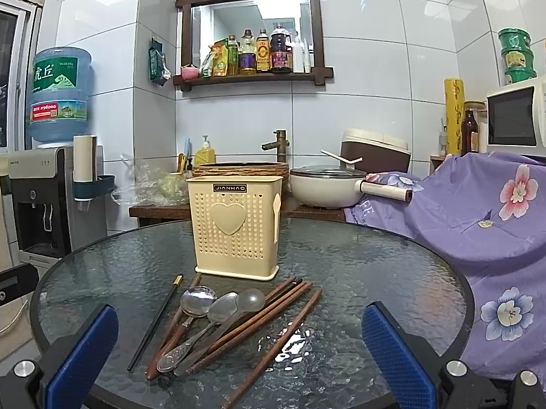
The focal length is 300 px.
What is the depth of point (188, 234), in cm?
75.2
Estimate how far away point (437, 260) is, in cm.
49.7
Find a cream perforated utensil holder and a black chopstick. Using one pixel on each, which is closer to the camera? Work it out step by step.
Cream perforated utensil holder: at (235, 231), depth ~ 46.2 cm
Black chopstick: at (155, 322), depth ~ 34.3 cm
Compare the depths: 34.3 < 46.2
Closer: black chopstick
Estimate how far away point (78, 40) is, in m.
1.098
